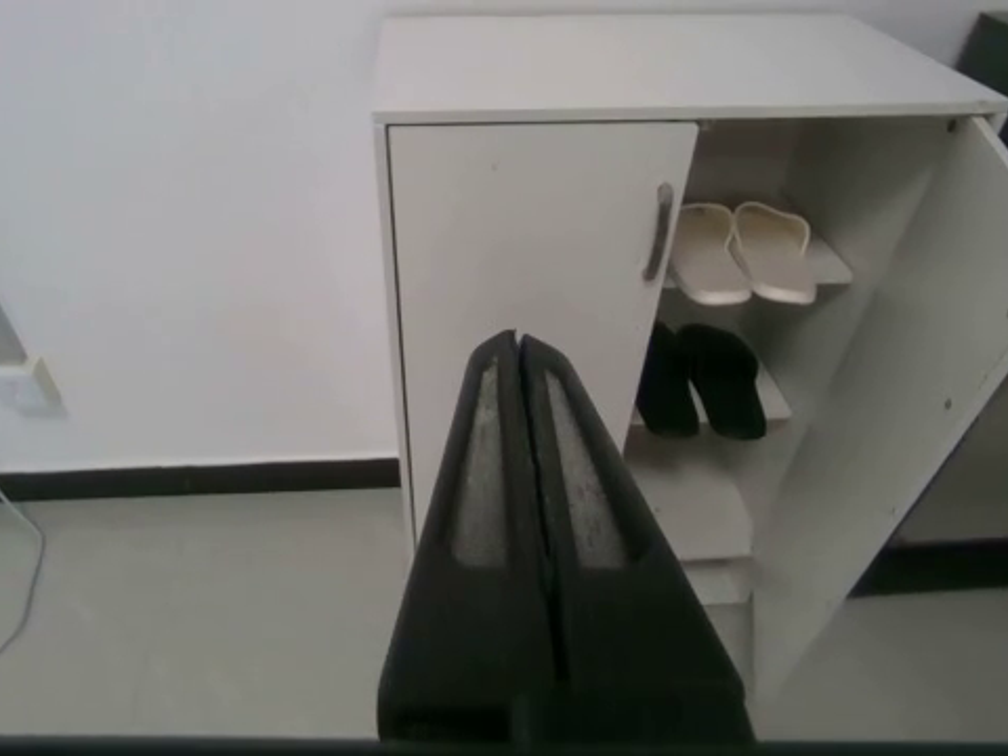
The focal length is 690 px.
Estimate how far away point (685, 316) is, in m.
0.925
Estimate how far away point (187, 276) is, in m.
0.848
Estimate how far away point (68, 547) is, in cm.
104.0
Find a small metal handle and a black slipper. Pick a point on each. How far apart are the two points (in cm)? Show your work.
Small metal handle: at (666, 190), depth ~ 52.4 cm
Black slipper: at (712, 349), depth ~ 85.3 cm
Difference in the image plane ~ 18.7 cm
Depth difference = 85.3 - 52.4 = 32.9 cm
Straight-line distance = sqrt(difference in the image plane**2 + depth difference**2) = sqrt(18.7**2 + 32.9**2) = 37.8 cm
